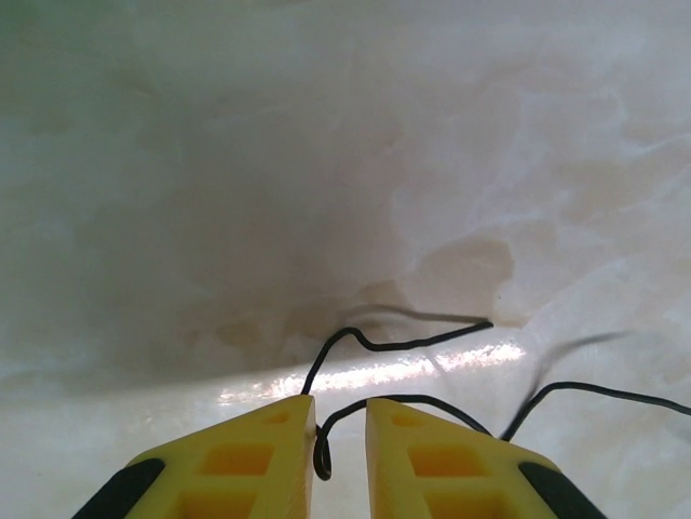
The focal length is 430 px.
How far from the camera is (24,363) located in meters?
0.099

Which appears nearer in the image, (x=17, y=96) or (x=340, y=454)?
(x=17, y=96)

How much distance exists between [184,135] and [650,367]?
0.141 metres

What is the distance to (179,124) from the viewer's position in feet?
0.295

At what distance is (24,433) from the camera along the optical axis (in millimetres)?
103

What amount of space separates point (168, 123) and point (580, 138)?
0.096 metres

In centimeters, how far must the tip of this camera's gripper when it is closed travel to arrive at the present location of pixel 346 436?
2.5

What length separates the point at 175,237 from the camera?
3.77 inches

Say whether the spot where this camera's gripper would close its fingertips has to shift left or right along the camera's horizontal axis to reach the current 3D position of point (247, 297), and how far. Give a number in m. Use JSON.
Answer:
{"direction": "left", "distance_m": 0.022}

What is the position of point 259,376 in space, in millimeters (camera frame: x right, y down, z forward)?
(-20, 29, 108)

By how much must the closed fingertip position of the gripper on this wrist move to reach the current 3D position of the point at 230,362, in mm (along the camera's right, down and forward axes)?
(-28, -10, 12)

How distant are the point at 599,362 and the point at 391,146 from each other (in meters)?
0.087

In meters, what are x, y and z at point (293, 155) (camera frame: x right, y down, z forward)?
(-0.010, -0.024, 0.095)

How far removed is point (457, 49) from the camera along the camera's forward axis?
93 millimetres

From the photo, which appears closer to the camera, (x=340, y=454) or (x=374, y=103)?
(x=374, y=103)

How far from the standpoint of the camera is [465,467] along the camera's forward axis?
71 millimetres

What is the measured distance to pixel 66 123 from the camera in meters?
0.087

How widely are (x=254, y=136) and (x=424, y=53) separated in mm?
42

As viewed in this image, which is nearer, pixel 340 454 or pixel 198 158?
pixel 198 158

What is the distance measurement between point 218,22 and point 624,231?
0.363ft

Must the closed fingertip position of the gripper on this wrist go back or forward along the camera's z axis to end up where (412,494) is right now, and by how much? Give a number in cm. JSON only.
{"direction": "back", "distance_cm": 3.6}

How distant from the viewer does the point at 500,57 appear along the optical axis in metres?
0.095

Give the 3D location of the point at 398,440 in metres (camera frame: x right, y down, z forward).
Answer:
(0.010, 0.030, 0.072)

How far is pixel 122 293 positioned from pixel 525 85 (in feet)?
0.343

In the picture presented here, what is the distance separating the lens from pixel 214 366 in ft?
0.345
